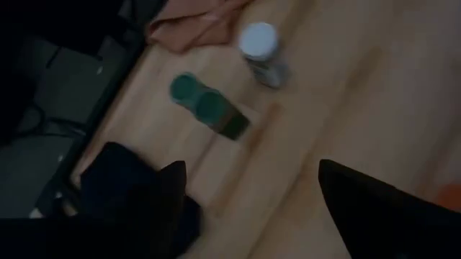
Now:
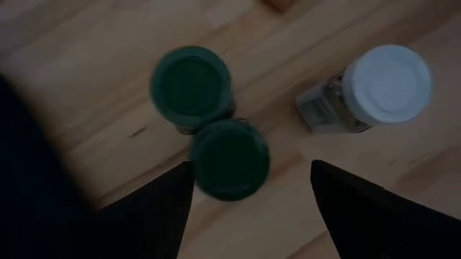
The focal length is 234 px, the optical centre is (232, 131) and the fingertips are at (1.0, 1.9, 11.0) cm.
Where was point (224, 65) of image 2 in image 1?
[194, 75]
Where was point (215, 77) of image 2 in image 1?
[189, 80]
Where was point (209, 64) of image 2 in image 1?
[186, 76]
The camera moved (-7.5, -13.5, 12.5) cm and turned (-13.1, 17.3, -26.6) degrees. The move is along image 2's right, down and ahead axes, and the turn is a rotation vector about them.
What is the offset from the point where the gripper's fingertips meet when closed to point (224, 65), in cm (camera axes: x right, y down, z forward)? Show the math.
Same point in image 1: (194, 75)
Lens distortion: small
Corrected for the turn = (194, 75) rotated by (13.1, -17.3, 26.6) degrees = (160, -24)
Parallax in y = -24 - 65 = -89 px
Pixels from centre = -24 - 131 = -155 px
Depth = (focal length × move down - pixels from centre × move ahead) / parallax = (234 × (-13.5) - (-155) × 12.5) / (-89) = (-3159 - (-1937.5)) / (-89) = -1221.5 / (-89) = 13.7 cm
Right of the camera = (x - centre x) × depth / focal length = (224 - 232) × 13.7 / 234 = -0.5 cm
Down from the camera = (y - centre y) × depth / focal length = (65 - 131) × 13.7 / 234 = -3.9 cm
Offset = (right, down, depth) - fingertips = (-0.5, -3.9, 13.7) - (1.0, 1.9, 11.0) = (-1.5, -5.8, 2.7) cm
Would the fingertips close on that exact spot? no
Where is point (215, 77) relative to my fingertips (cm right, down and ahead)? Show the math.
Same point in image 1: (189, 80)
Lens distortion: small
Corrected for the turn = (189, 80) rotated by (13.1, -17.3, 26.6) degrees = (152, -22)
Parallax in y = -22 - 77 = -99 px
Pixels from centre = -22 - 131 = -153 px
Depth = (focal length × move down - pixels from centre × move ahead) / parallax = (234 × (-13.5) - (-153) × 12.5) / (-99) = (-3159 - (-1912.5)) / (-99) = -1246.5 / (-99) = 12.6 cm
Right of the camera = (x - centre x) × depth / focal length = (215 - 232) × 12.6 / 234 = -0.9 cm
Down from the camera = (y - centre y) × depth / focal length = (77 - 131) × 12.6 / 234 = -2.9 cm
Offset = (right, down, depth) - fingertips = (-0.9, -2.9, 12.6) - (1.0, 1.9, 11.0) = (-1.9, -4.8, 1.6) cm
Would the fingertips close on that exact spot? no
